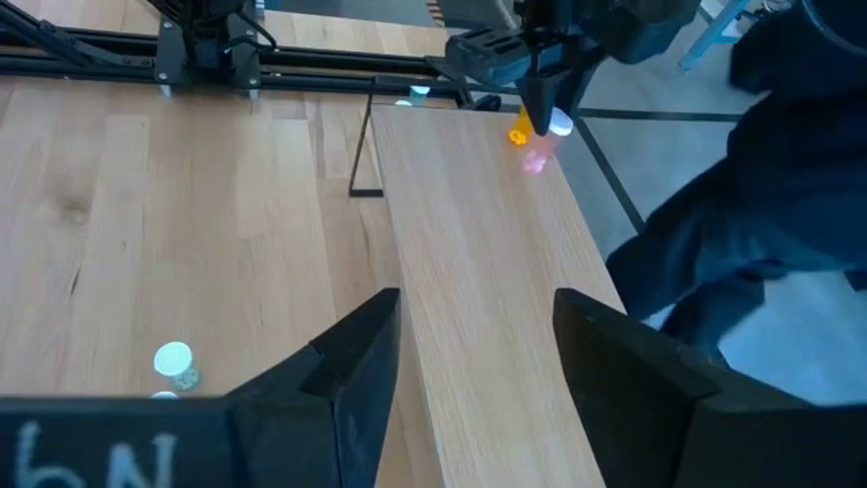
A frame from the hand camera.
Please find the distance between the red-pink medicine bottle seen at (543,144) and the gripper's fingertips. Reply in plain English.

The gap from the gripper tips to the red-pink medicine bottle seen at (543,144) is around 343 mm.

